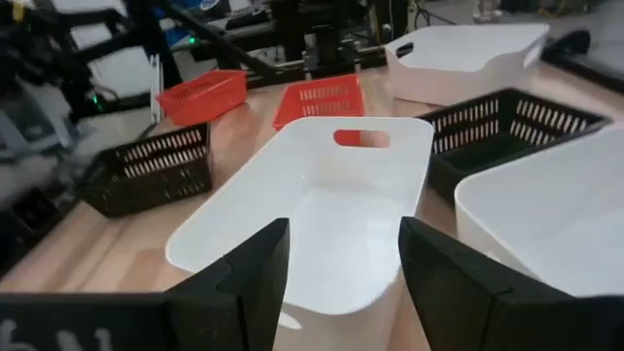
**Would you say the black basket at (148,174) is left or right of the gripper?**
Left

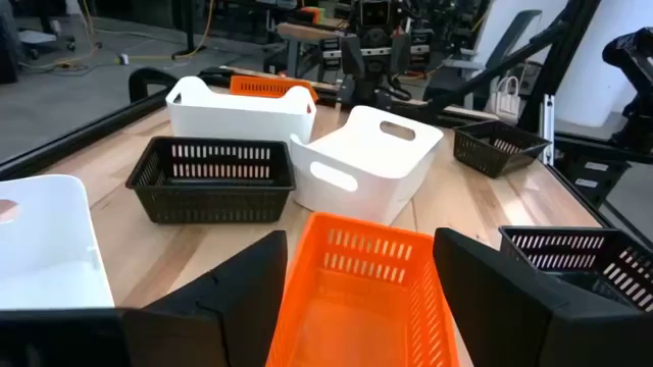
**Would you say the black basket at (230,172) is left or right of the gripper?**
Left

